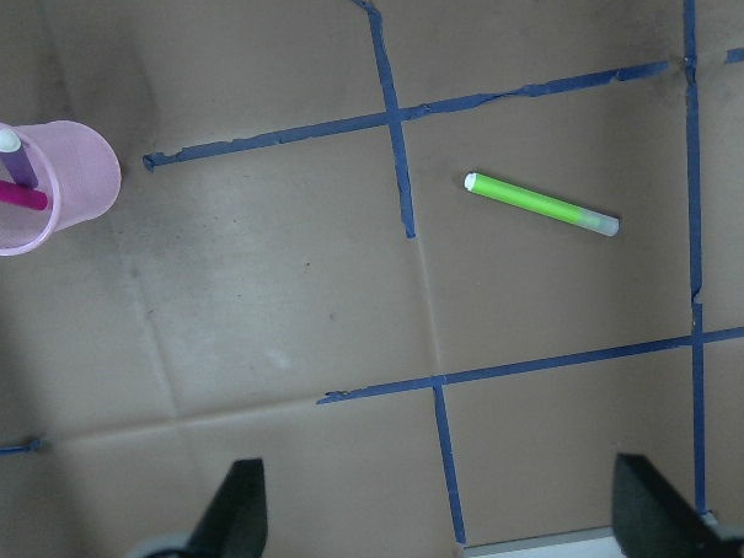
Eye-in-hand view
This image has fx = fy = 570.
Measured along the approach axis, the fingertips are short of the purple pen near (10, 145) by 202 mm.
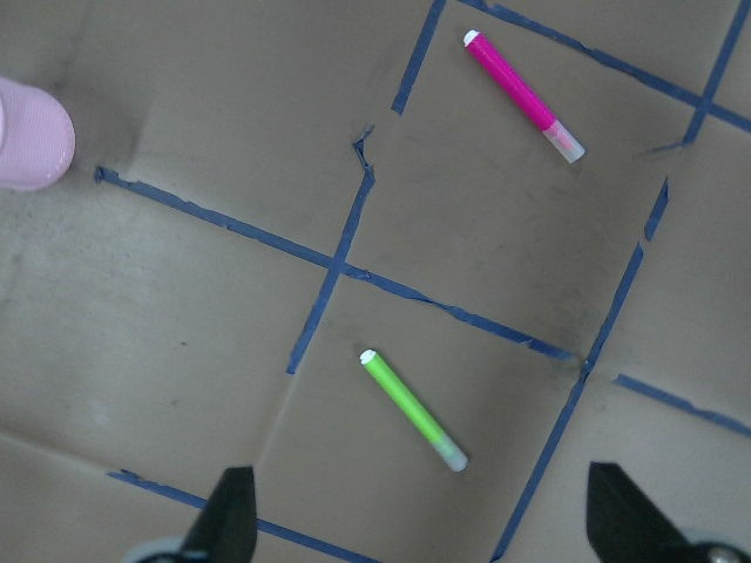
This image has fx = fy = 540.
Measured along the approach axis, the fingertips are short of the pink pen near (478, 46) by 290 mm.
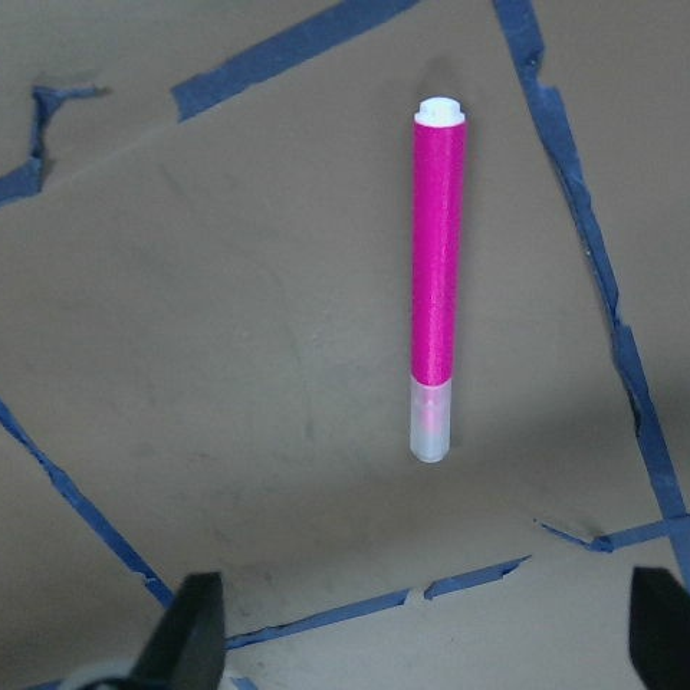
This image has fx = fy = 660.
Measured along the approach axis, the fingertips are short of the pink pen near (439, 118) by 48 mm.
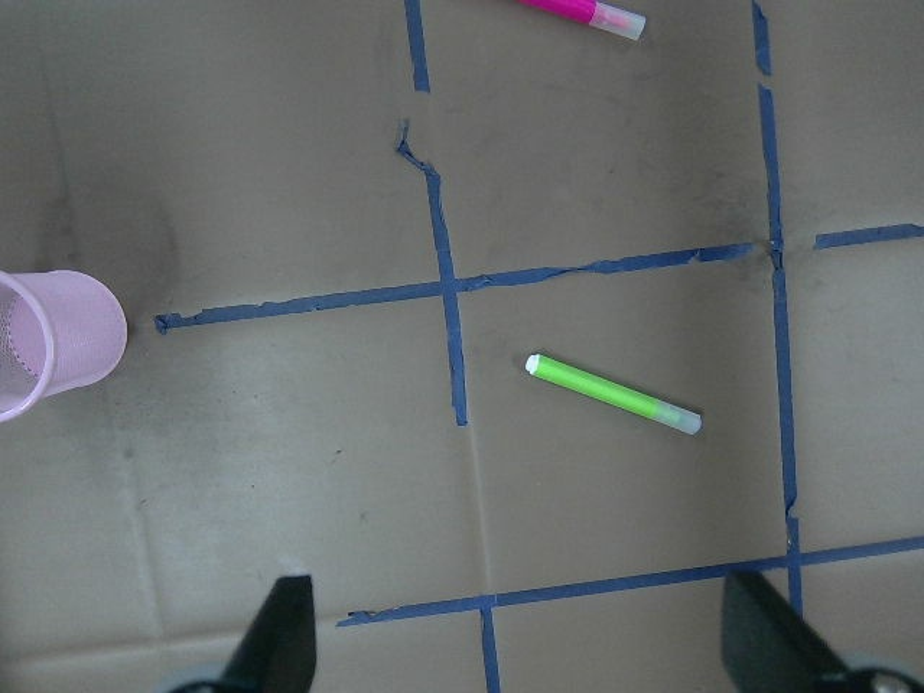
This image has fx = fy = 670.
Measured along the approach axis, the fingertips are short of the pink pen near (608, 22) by 313 mm.
